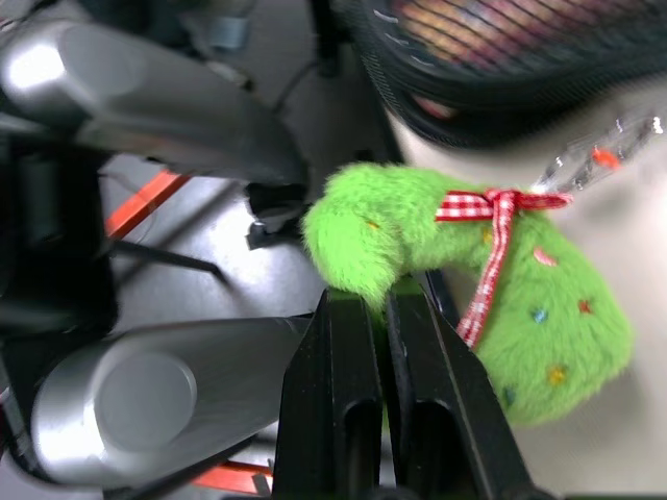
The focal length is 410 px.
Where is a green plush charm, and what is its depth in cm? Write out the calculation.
Location: (545, 325)
Edge pixels: (351, 166), (620, 370)
Size in the image = √((620 - 351)² + (370 - 166)²) = 338 px
True size ≈ 8.7 cm
Distance from the camera = focal length · true size / size in the image = 410 · 8.7 / 338 = 10.6 cm
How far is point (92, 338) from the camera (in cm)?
25.3
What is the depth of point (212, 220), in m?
0.927
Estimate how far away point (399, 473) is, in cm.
6.8
